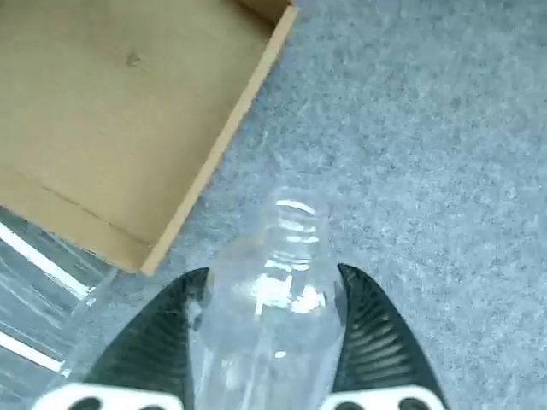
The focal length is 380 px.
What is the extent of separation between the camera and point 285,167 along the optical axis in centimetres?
23.2

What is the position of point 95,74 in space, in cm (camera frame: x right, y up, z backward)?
(-10.5, 7.4, -21.7)

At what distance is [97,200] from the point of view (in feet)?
0.749

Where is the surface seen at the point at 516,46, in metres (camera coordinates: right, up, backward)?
(0.138, 0.094, -0.228)

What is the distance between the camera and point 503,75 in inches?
9.07

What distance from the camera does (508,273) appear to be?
25.0 cm

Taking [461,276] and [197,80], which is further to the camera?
[461,276]

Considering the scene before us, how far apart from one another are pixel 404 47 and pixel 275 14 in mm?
79

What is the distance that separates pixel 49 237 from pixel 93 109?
8.0 cm

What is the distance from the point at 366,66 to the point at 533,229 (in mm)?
149

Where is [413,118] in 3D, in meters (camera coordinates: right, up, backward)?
(0.078, 0.052, -0.231)

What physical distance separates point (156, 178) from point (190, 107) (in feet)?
0.151

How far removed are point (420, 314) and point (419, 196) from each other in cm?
7.7

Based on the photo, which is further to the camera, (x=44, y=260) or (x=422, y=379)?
(x=44, y=260)

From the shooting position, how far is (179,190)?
0.754 ft

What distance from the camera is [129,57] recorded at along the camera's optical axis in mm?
217

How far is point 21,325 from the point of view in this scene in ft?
0.777

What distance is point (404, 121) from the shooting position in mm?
231

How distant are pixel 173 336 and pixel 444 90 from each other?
209 mm

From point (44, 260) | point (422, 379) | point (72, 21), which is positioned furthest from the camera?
point (44, 260)

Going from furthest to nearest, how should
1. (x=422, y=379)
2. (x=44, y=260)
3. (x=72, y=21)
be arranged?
(x=44, y=260)
(x=72, y=21)
(x=422, y=379)

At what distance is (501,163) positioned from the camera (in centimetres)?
23.9

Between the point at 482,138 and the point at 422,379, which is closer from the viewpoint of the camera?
the point at 422,379
